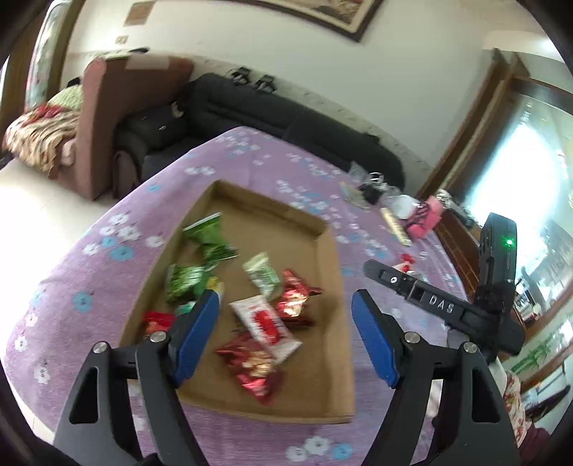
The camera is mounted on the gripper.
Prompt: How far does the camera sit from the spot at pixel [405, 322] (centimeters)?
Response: about 32.0cm

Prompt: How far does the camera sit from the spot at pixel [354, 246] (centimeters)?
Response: about 42.5cm

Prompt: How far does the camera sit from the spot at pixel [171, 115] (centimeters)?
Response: about 114.9cm

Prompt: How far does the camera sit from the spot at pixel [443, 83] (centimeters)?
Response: about 119.2cm

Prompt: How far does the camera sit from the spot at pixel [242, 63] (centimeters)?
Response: about 130.8cm

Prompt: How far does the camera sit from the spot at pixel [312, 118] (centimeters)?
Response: about 142.2cm

